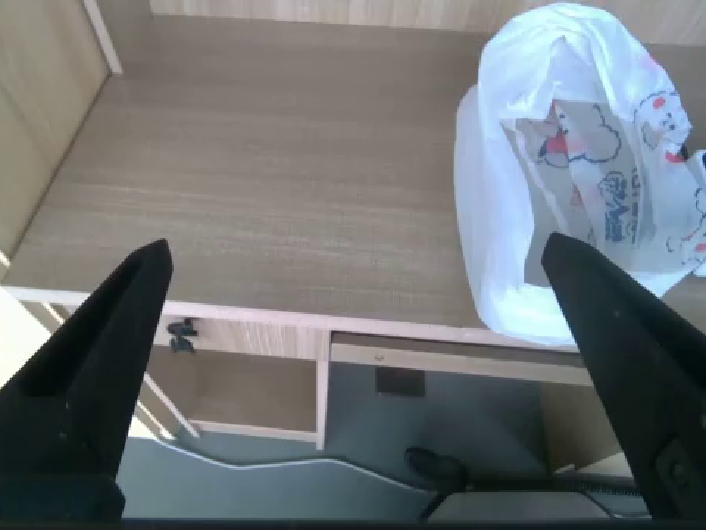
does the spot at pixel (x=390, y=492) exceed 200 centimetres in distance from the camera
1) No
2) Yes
1) No
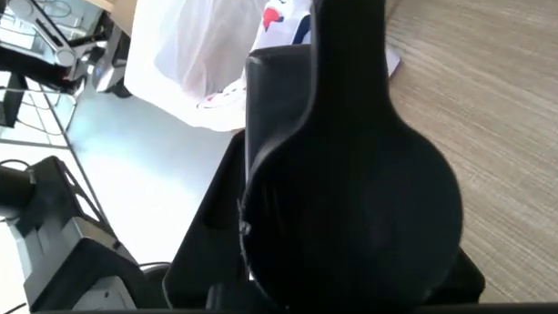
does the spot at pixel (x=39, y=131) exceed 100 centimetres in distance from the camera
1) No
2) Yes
2) Yes
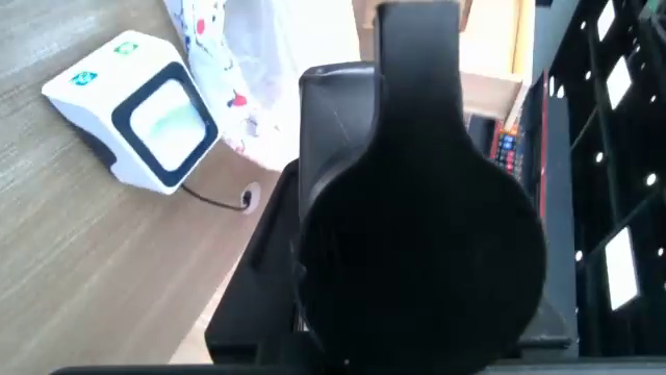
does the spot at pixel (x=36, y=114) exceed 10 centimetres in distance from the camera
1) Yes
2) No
1) Yes
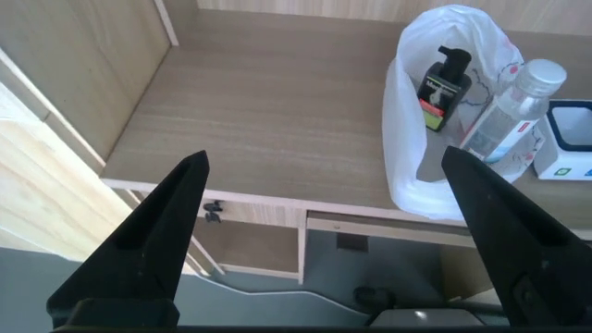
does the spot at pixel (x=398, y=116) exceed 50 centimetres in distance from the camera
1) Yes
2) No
2) No
